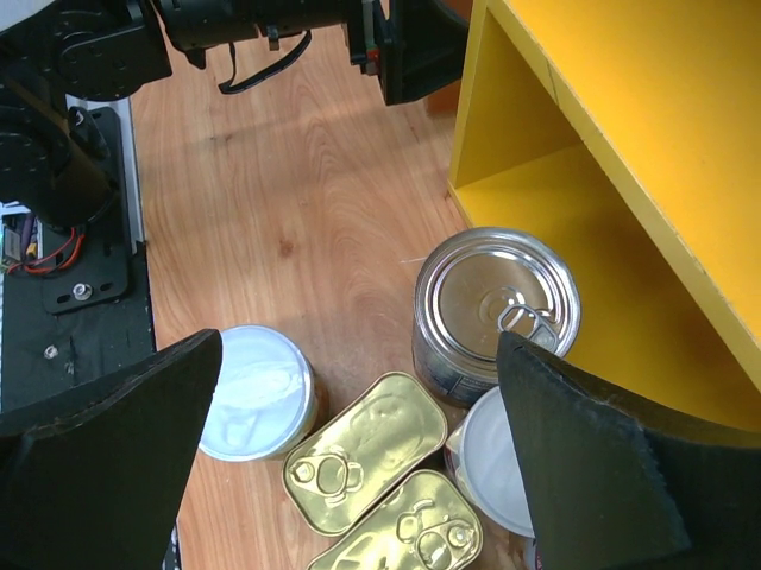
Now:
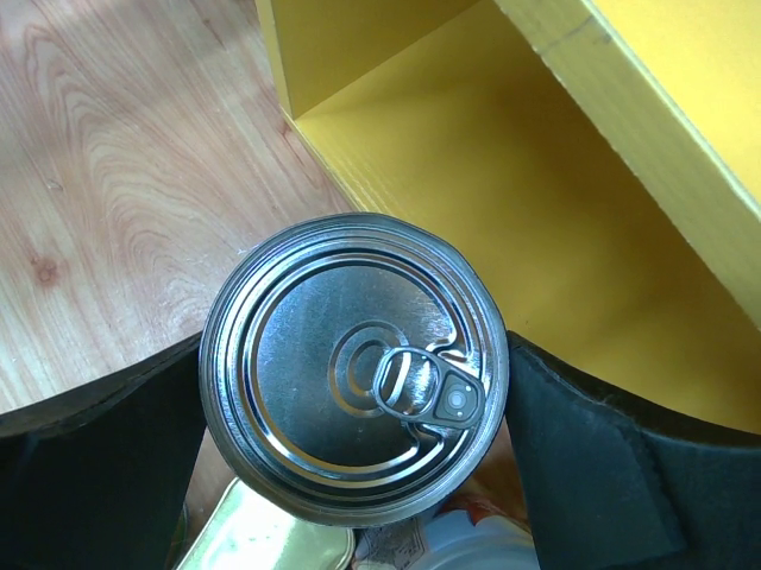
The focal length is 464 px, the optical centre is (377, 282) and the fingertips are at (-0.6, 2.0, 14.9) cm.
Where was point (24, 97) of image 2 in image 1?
[300, 154]
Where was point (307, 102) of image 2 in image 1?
[466, 179]
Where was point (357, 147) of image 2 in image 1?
[491, 212]
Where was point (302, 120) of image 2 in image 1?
[460, 190]
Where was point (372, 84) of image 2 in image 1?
[508, 177]
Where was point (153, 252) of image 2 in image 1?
[350, 250]
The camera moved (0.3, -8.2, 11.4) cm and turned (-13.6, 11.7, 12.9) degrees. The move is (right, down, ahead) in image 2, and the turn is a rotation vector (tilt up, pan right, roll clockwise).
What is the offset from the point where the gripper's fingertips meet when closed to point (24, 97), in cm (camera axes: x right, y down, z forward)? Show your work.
Same point in image 1: (300, 154)
Lens distortion: small
Without the rotation = (300, 154) rotated by (13.6, -11.7, -12.9) degrees = (139, 48)
Disparity in x = 139 - 24 = 115 px
Pixels from centre = 139 - 377 = -238 px
Depth = (focal length * move right - pixels from centre * move ahead) / disparity = (464 * 0.3 - (-238) * 11.4) / 115 = (139.2 - (-2713.2)) / 115 = 2852.4 / 115 = 24.8 cm
Right of the camera ~ -19.1 cm
Down from the camera ~ -10.0 cm
From the fingertips = (right, down, depth) - fingertips = (-19.1, -10.0, 24.8) - (-0.6, 2.0, 14.9) = (-18.5, -12.0, 9.9) cm
Would the fingertips close on that exact spot? no
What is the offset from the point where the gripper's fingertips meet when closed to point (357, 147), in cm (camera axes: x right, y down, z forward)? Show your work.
Same point in image 1: (491, 212)
Lens distortion: small
Without the rotation = (491, 212) rotated by (13.6, -11.7, -12.9) degrees = (367, 82)
Disparity in y = 82 - 147 = -65 px
Pixels from centre = 82 - 282 = -200 px
Depth = (focal length * move down - pixels from centre * move ahead) / disparity = (464 * (-8.2) - (-200) * 11.4) / (-65) = (-3804.8 - (-2280)) / (-65) = -1524.8 / (-65) = 23.5 cm
Right of the camera = (x - centre x) * depth / focal length = (357 - 377) * 23.5 / 464 = -1.0 cm
Down from the camera = (y - centre y) * depth / focal length = (147 - 282) * 23.5 / 464 = -6.8 cm
From the fingertips = (right, down, depth) - fingertips = (-1.0, -6.8, 23.5) - (-0.6, 2.0, 14.9) = (-0.4, -8.8, 8.6) cm
Would the fingertips close on that exact spot? no
